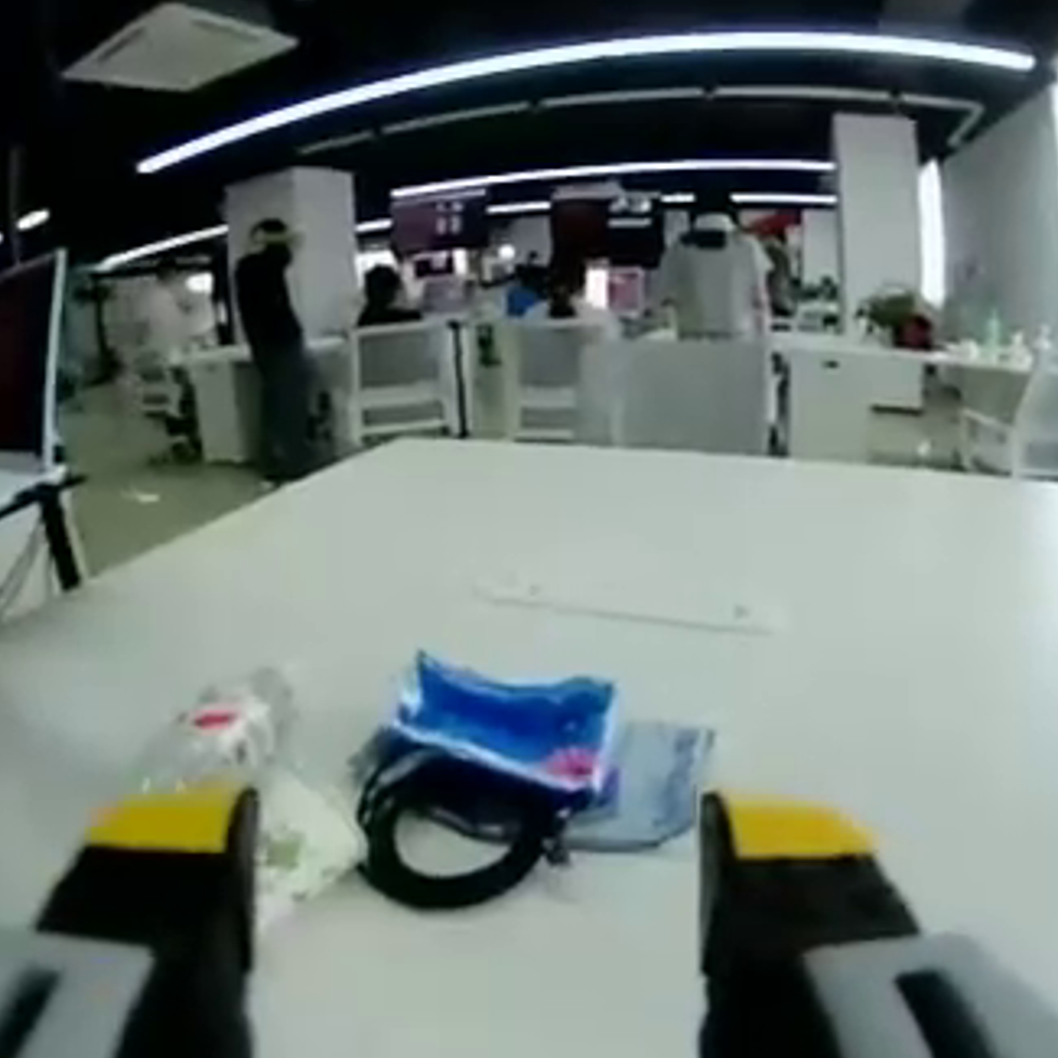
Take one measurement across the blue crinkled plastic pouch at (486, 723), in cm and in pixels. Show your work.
Real size ≈ 12.9 cm
Endpoints: (396, 711), (609, 740)
Size in pixels = √((609 − 396)² + (740 − 711)²) = 215 px
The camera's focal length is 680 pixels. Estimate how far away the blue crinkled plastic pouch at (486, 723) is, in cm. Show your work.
Depth = focal length × real size ÷ size in pixels = 680 × 12.9 ÷ 215 = 40.8 cm
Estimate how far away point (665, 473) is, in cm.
102.2
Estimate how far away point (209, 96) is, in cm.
391.0
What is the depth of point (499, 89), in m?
4.649
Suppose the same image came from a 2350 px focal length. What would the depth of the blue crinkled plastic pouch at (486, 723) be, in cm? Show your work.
Depth = focal length × real size ÷ size in pixels = 2350 × 12.9 ÷ 215 = 141.0 cm
